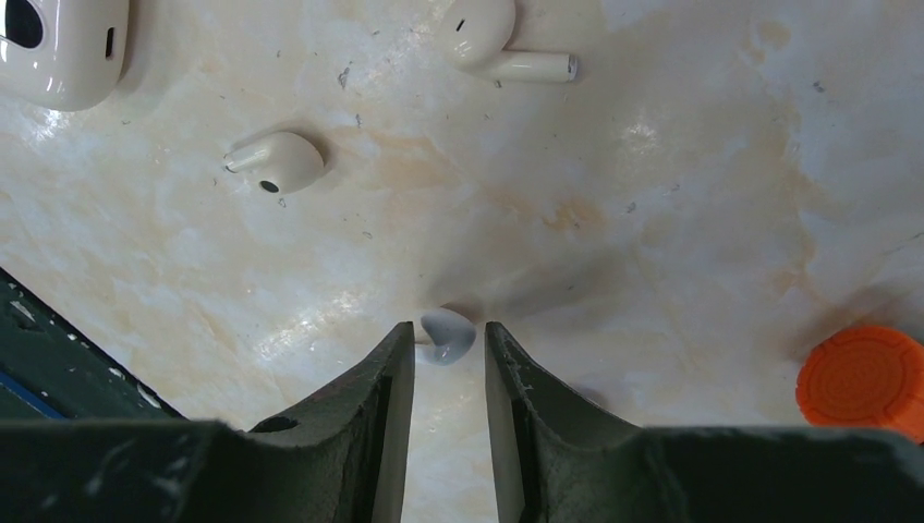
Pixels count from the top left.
Relative to the gripper, the white stemmed earbud near (280, 157) is on the left.
The forward offset of the white gold-rimmed charging case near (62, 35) from the gripper's fingertips along the gripper's axis is 3 cm.
I need to move sideways to line up with the white gold-rimmed charging case, and the move is 9 cm to the left.
